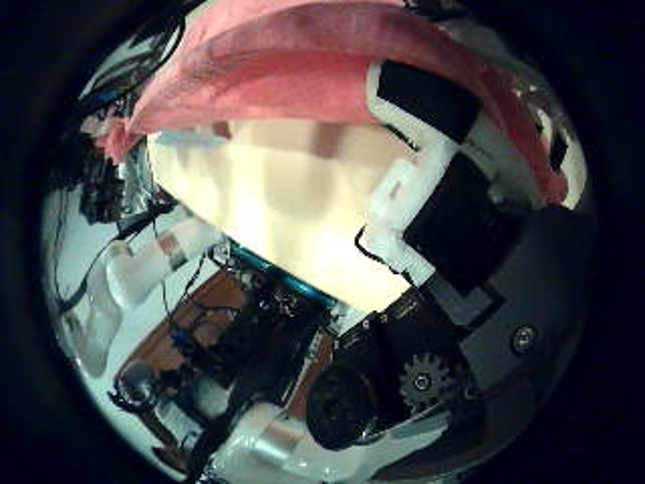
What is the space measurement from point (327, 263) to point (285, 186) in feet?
0.384

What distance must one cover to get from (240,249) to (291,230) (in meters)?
0.248

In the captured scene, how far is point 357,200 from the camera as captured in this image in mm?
151

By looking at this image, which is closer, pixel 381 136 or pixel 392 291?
pixel 381 136

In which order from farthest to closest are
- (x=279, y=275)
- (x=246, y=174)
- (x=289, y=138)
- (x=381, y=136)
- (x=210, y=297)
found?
1. (x=210, y=297)
2. (x=279, y=275)
3. (x=246, y=174)
4. (x=289, y=138)
5. (x=381, y=136)

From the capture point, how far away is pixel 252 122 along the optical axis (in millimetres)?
147

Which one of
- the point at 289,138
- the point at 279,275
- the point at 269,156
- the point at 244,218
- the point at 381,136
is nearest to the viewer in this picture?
the point at 381,136

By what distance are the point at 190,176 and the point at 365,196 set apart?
351 mm

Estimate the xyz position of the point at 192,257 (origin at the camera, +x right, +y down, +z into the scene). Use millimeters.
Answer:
(-308, 48, 307)

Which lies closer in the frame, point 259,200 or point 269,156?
point 269,156

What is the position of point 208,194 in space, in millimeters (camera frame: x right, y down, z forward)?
(-213, -85, 252)

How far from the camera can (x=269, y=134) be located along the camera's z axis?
5.89 inches

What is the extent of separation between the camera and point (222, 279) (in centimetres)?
157.0

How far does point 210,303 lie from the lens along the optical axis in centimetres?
135.1

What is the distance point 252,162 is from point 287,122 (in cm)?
7.1

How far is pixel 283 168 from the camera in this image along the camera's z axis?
0.166 m

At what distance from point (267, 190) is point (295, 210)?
0.048m

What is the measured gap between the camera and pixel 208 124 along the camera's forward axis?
0.169m

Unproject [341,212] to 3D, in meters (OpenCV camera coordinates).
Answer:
(0.027, -0.028, 0.166)

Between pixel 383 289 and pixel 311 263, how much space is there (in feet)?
0.366

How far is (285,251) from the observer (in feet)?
0.775

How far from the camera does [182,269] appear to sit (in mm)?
1392
